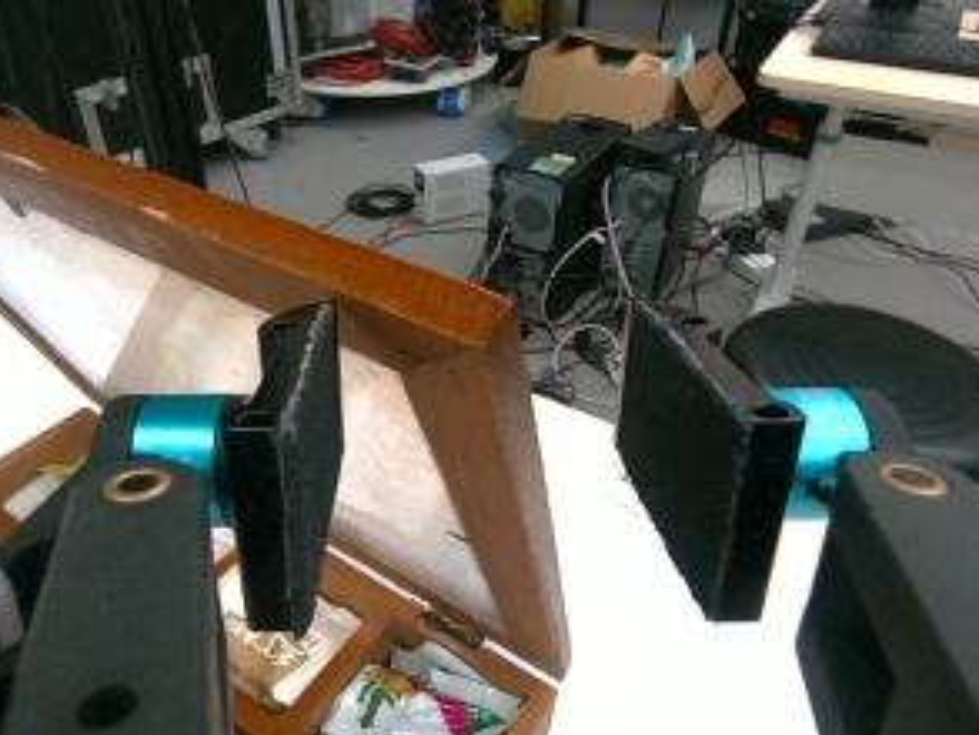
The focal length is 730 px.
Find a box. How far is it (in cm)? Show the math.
Location: (573, 78)
Endpoints: (523, 84), (733, 76)
Apparent span = √((733 − 523)² + (84 − 76)²) = 210 px
Physical span ≈ 69.5 cm
Depth = focal length × physical span ÷ apparent span = 730 × 69.5 ÷ 210 = 241.6 cm
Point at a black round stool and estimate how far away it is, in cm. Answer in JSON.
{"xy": [816, 342], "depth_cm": 86.3}
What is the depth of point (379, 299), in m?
0.110
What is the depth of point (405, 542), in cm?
22.0
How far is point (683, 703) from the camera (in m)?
0.292
